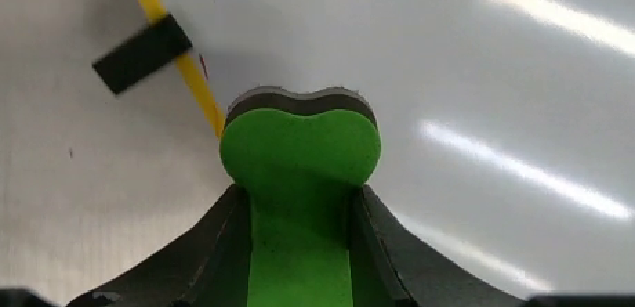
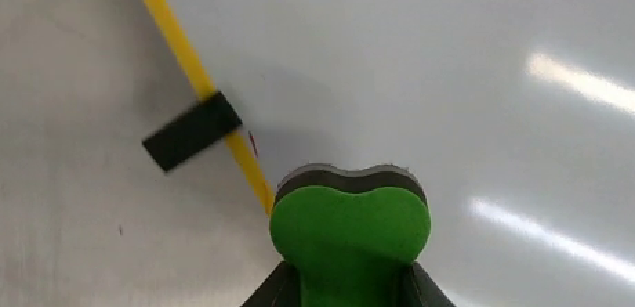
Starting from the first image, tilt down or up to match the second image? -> Up.
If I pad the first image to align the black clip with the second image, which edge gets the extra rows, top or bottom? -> Top.
